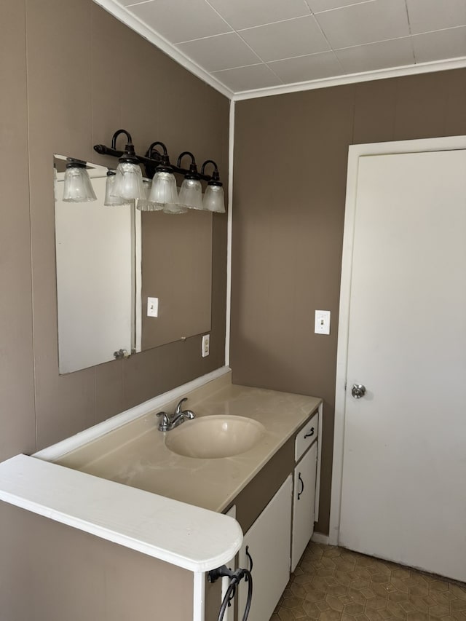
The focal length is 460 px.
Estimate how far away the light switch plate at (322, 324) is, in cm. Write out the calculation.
Edges: (322, 310), (321, 335)
Actual span ≈ 12.8 cm
Span in pixels = sqrt((322 - 321)^2 + (335 - 310)^2) = 25 px
Distance = focal length * actual span / span in pixels = 460 * 12.8 / 25 = 235.5 cm
